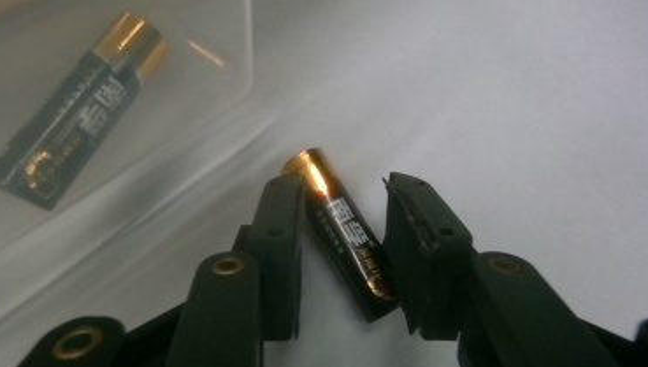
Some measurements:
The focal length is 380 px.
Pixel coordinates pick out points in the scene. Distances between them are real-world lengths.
Query: I'd like to know the distance between the spot at <172, 21> and the spot at <341, 253>. Answer in a sentence.
Result: From the spot at <172, 21> to the spot at <341, 253> it is 0.104 m.
Query: Is the spot at <172, 21> more in the foreground than the spot at <341, 253>?
Result: No
Query: So which is further, the spot at <64, 267> or the spot at <575, 199>? Answer in a sentence.
Result: Comparing the spot at <575, 199> and the spot at <64, 267>, the more distant object is the spot at <575, 199>.
